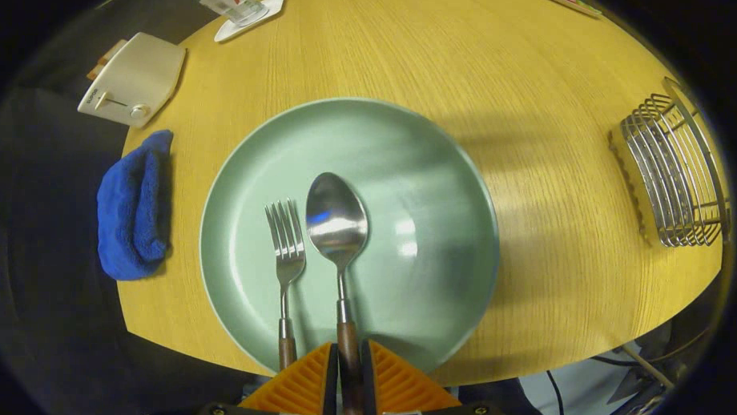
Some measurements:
Give a pixel on a pale green round plate, and its distance along the optical axis in millimeters.
Answer:
(441, 186), 135 millimetres
Find the steel spoon. Give the pixel, then the depth in millimeters.
Answer:
(336, 222), 151 millimetres
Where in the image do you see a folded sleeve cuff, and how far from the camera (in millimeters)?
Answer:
This photo doesn't show any folded sleeve cuff.
